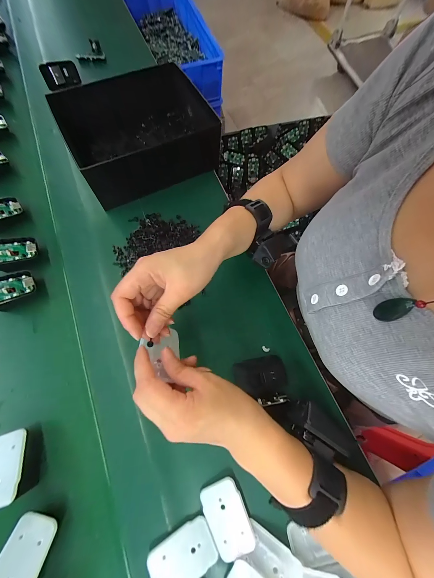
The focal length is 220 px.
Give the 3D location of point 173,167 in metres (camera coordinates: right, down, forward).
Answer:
(-0.079, -0.222, 0.407)

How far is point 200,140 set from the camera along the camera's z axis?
1.206ft

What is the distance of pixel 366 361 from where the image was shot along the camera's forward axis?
20.0 centimetres

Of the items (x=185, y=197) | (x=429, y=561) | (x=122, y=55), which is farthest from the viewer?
(x=122, y=55)

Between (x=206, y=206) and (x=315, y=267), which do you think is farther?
(x=206, y=206)

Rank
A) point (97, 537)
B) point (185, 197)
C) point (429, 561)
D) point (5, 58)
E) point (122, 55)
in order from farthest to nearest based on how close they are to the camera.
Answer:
1. point (122, 55)
2. point (5, 58)
3. point (185, 197)
4. point (97, 537)
5. point (429, 561)

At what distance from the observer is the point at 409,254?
0.174m

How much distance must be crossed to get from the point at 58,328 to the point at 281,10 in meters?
2.189

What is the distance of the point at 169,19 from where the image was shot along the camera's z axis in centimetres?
90.2

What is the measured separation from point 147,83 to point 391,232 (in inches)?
18.27

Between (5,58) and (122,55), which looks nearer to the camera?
(5,58)

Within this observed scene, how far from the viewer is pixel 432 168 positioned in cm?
15.5

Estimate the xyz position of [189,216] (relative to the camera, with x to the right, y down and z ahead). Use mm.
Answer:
(-56, -150, 458)

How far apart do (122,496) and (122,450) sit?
4.5 cm

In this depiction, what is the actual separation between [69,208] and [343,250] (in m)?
0.400

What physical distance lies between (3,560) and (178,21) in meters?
1.410

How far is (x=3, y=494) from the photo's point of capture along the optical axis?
0.227 metres

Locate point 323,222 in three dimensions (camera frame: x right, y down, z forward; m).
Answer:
(0.119, -0.074, 0.248)

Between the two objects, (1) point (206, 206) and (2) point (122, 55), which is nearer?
(1) point (206, 206)

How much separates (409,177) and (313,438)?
0.249 m

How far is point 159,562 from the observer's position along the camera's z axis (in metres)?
0.231

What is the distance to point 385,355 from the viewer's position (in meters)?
0.186

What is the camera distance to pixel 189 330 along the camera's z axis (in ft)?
1.042
